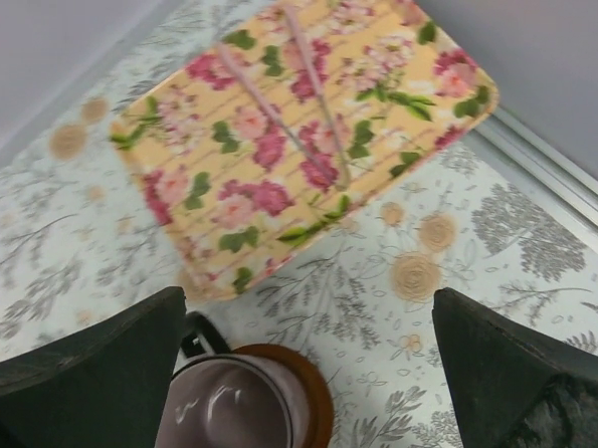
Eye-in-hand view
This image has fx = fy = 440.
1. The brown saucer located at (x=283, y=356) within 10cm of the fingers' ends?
No
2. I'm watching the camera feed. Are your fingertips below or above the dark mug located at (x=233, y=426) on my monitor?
Above
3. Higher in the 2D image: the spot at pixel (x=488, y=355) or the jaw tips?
The jaw tips
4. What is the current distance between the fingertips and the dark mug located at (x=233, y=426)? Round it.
Approximately 0.23m
